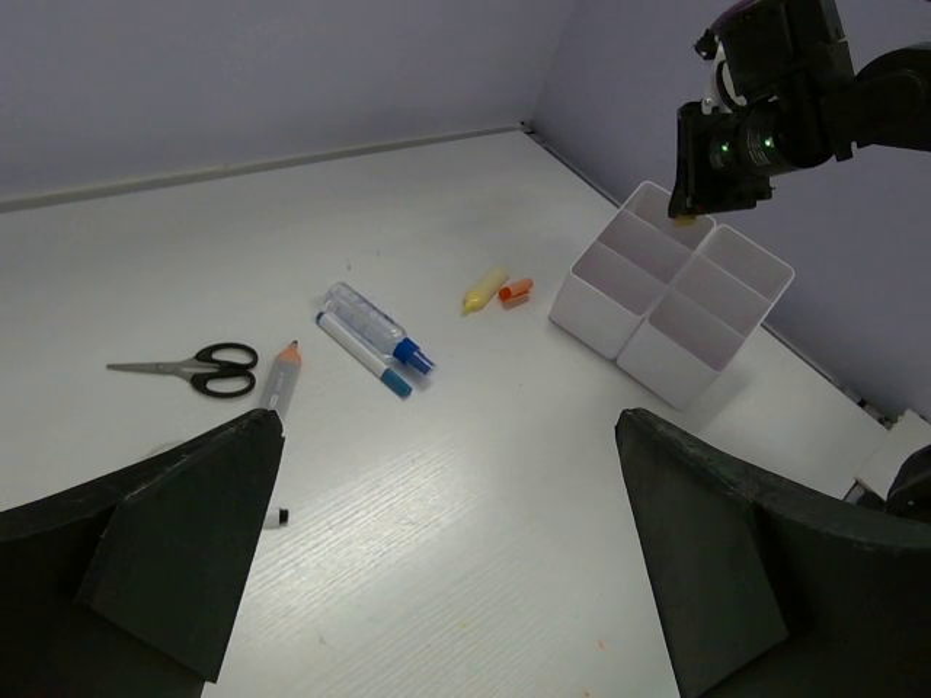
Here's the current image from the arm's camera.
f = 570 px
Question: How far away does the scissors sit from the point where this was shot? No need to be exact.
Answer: roughly 478 mm

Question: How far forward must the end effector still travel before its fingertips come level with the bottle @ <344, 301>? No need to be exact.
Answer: roughly 307 mm

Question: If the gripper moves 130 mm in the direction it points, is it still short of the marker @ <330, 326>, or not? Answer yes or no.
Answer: yes

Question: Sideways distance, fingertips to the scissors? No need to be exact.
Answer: 225 mm to the left

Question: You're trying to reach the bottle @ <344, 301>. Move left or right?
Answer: left

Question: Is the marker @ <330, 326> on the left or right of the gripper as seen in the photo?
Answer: left

